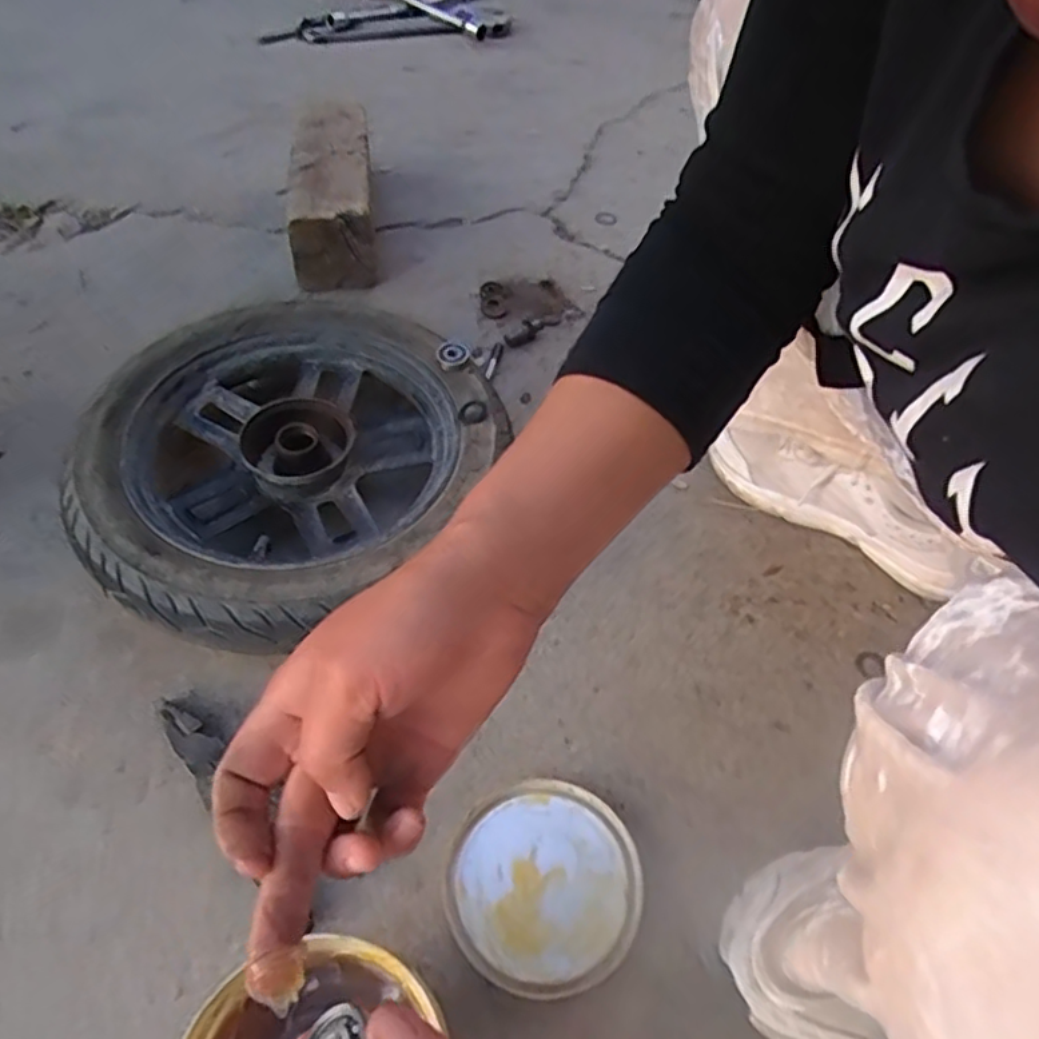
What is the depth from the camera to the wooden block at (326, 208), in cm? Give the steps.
Edge pixels: (321, 102), (335, 291)
Actual size across the view ≈ 22.1 cm
Size in the image = √((335 − 321)² + (291 − 102)²) = 190 px
Focal length ≈ 760 px
Distance = focal length × actual size ÷ size in the image = 760 × 22.1 ÷ 190 = 88.4 cm
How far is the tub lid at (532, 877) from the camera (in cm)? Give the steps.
Edge pixels: (543, 779), (543, 1001)
Actual size across the view ≈ 14.3 cm
Size in the image = 1001 − 779 = 222 px
Distance = focal length × actual size ÷ size in the image = 760 × 14.3 ÷ 222 = 49.0 cm
